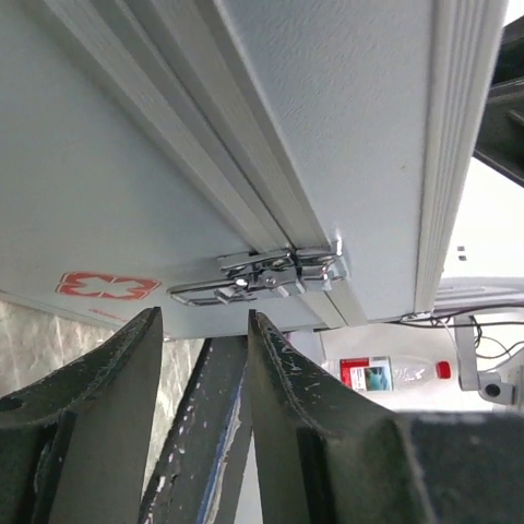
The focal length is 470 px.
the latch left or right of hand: Right
